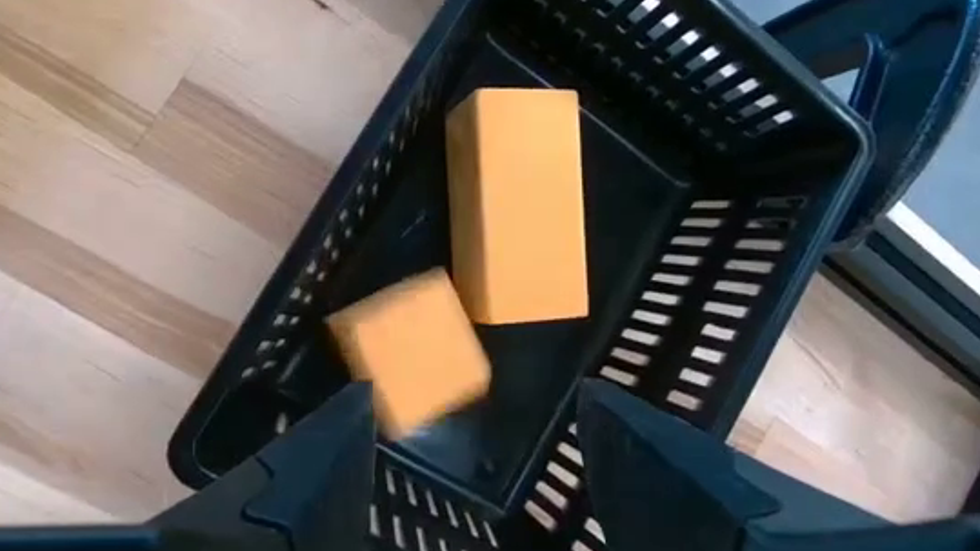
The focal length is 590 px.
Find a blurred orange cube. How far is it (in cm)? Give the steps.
Location: (415, 346)
Opposite edges: (381, 289), (443, 413)
Size in the image = sqrt((443 - 381)^2 + (413 - 289)^2) = 139 px
Real size ≈ 3.6 cm
Distance = focal length * real size / size in the image = 590 * 3.6 / 139 = 15.3 cm
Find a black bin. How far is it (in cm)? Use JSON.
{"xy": [690, 286], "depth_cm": 17.6}
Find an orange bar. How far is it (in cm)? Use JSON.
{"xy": [517, 204], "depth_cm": 15.3}
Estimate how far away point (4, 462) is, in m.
0.156
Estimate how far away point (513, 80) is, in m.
0.182
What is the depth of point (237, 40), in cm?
16.6
